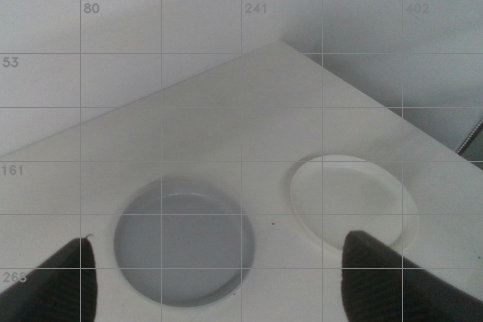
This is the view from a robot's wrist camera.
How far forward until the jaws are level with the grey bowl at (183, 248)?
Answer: 36.7 cm from the fingertips.
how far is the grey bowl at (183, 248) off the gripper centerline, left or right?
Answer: My estimate is 3.2 cm left.
